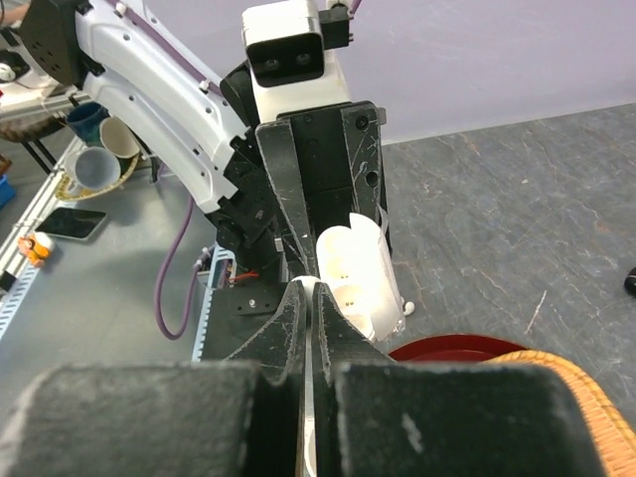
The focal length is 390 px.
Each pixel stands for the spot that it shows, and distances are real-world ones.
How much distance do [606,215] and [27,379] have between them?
0.85m

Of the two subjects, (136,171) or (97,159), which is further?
(136,171)

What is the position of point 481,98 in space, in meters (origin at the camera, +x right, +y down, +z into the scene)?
(0.318, -0.270, 0.741)

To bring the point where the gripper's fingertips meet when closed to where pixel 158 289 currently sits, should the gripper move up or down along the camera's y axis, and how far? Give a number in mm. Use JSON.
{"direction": "down", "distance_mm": 44}

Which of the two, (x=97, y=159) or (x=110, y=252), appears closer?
(x=110, y=252)

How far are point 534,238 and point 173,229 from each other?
22.82 inches

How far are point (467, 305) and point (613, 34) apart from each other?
0.56 meters

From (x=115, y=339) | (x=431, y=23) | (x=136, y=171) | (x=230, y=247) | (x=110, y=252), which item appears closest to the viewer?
(x=230, y=247)

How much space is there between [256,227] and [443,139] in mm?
410

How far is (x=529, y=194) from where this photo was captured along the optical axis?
0.59 meters

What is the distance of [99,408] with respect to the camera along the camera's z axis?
0.03 meters

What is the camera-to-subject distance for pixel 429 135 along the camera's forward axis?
28.93 inches

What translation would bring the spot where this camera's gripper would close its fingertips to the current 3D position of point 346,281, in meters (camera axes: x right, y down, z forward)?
(0.017, 0.001, 0.048)

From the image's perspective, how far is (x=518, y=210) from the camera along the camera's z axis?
1.877 ft

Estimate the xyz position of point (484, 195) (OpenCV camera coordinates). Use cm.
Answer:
(26.3, -6.9, 60.4)

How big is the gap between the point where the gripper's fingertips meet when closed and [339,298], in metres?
0.05

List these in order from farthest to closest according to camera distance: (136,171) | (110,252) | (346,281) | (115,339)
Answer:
(136,171) → (110,252) → (115,339) → (346,281)

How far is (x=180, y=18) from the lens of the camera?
0.63 m

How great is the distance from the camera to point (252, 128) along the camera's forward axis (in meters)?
0.34

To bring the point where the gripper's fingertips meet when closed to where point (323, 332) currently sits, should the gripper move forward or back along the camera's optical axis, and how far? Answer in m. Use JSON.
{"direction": "back", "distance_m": 0.052}

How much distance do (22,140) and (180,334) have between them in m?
1.46

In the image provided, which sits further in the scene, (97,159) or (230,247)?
(97,159)

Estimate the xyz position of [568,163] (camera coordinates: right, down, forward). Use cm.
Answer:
(40.2, -12.1, 61.1)

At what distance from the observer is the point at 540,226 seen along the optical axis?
54.6cm

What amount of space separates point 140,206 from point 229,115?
0.47m

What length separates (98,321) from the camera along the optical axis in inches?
23.31

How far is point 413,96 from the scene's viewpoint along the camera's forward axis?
73.9 centimetres
